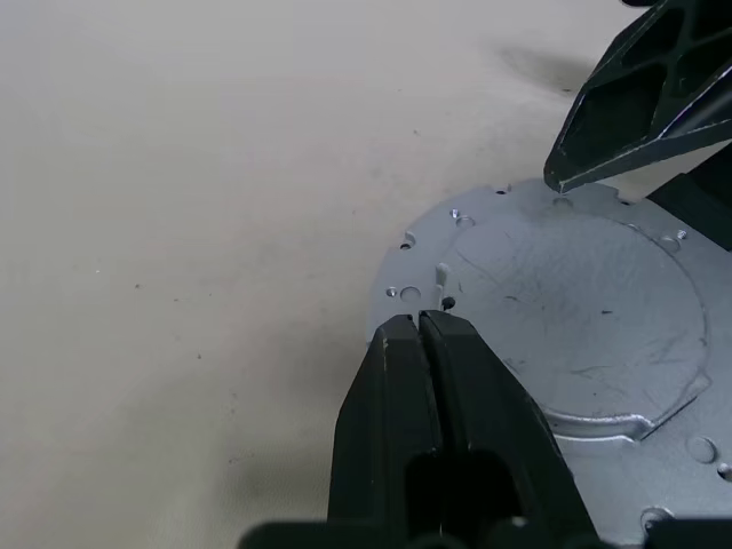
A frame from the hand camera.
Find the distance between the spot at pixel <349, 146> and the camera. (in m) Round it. 0.17
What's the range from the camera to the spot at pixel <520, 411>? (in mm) 67
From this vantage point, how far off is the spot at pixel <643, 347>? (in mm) 99
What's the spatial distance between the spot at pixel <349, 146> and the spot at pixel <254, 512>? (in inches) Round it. 5
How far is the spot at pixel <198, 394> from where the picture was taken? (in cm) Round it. 11
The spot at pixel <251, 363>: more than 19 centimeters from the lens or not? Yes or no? no
